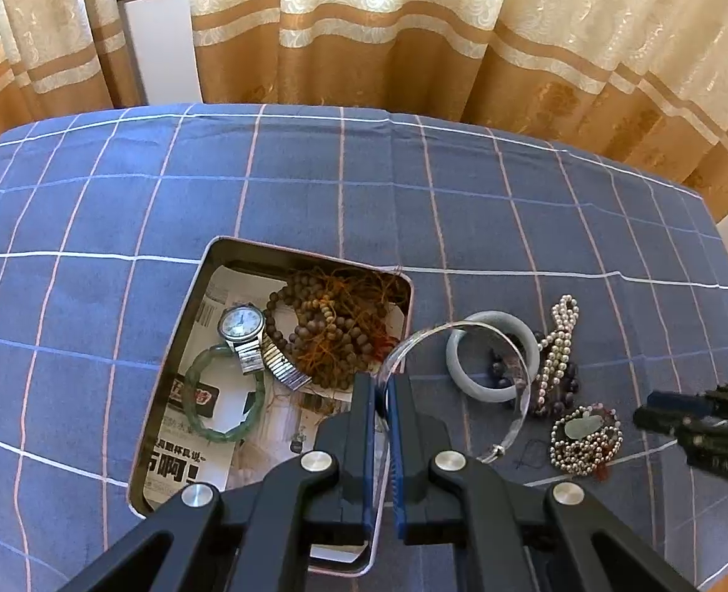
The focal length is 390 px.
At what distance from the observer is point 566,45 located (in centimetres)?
56.0

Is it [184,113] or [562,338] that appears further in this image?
[184,113]

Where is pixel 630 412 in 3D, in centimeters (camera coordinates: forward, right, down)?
(27.8, 24.1, 10.9)

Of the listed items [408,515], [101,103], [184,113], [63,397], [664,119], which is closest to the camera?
[408,515]

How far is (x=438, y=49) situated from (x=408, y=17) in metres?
0.09

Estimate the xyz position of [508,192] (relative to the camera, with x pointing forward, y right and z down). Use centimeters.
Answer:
(37.7, 15.2, -10.9)

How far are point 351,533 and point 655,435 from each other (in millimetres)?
352

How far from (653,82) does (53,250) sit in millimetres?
1228

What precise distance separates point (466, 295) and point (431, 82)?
0.60 metres

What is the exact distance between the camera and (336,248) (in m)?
0.32

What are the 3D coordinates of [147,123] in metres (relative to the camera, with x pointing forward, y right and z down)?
(0.354, -0.248, -0.193)

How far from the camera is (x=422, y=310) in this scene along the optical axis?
30.4cm

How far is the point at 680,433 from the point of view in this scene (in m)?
0.18

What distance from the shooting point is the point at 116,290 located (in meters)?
0.27

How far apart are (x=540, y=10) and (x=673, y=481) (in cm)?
75.3

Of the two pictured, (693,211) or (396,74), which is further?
(396,74)

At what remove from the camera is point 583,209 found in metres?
0.38

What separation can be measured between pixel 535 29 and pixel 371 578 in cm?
83.0

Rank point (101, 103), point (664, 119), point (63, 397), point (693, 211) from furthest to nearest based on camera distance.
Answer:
1. point (664, 119)
2. point (101, 103)
3. point (693, 211)
4. point (63, 397)

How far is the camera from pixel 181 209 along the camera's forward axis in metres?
0.32

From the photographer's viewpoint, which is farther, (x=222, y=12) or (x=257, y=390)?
(x=222, y=12)

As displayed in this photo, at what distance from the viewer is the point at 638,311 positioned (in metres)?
0.33

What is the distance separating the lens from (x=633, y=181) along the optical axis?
1.415 ft
